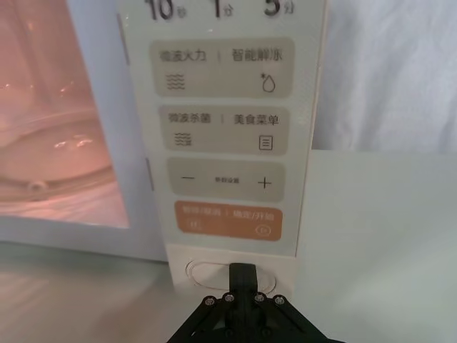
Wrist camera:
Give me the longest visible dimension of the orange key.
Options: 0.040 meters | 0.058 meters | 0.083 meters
0.058 meters
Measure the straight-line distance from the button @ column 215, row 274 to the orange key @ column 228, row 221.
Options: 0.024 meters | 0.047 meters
0.047 meters
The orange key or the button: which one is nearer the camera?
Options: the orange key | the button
the orange key
